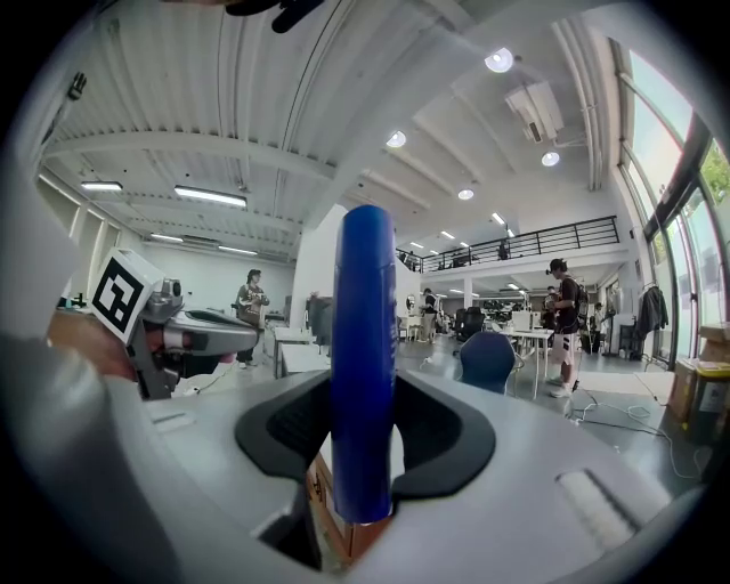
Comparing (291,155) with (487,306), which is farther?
(487,306)

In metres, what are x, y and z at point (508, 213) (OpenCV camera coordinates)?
(5.432, -2.893, 5.243)

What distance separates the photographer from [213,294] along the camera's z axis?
4.24 metres

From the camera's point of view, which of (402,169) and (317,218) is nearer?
(317,218)

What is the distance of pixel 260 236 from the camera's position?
4.26m

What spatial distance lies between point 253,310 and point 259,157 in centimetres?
254.4

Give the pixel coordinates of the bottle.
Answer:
(362, 378)

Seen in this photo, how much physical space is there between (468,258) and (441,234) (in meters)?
2.69

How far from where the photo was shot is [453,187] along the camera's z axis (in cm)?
586.7

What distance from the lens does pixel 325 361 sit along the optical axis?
4.520 feet

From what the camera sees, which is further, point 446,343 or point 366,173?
point 366,173

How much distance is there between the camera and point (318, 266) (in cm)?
340.4

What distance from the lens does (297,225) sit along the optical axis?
3.37 m

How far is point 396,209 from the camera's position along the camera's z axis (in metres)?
7.59

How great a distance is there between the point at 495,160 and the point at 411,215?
443.7 cm

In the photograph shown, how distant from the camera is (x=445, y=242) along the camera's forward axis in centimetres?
899.8

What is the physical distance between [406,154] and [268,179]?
4784mm

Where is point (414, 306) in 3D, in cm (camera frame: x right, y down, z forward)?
(157.8, 57.6, 558.6)
